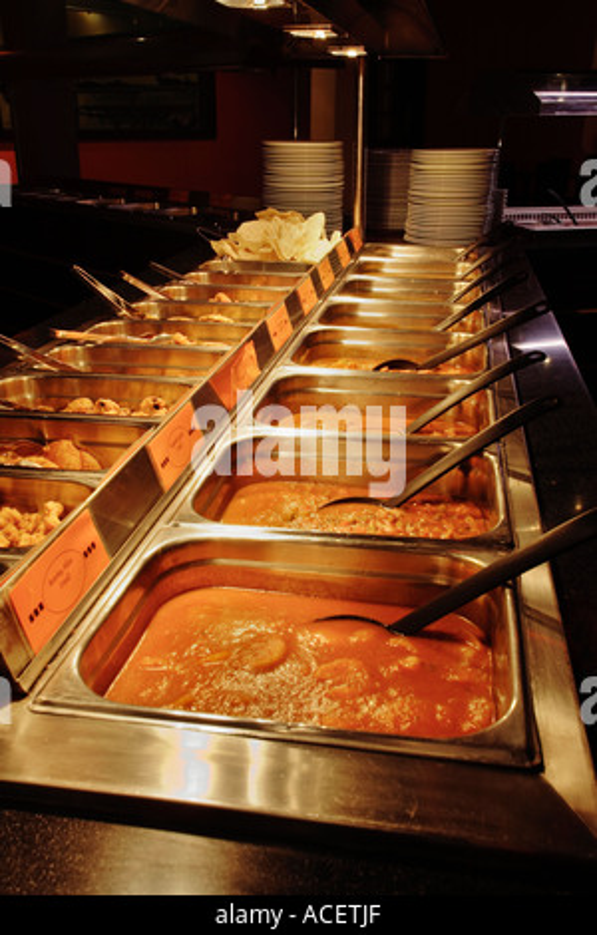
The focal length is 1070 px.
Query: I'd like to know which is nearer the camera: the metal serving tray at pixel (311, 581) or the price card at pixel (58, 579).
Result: The price card.
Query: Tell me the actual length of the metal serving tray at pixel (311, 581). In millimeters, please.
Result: Around 341 millimeters.
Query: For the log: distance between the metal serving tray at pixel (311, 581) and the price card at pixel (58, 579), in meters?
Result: Around 0.225 meters.
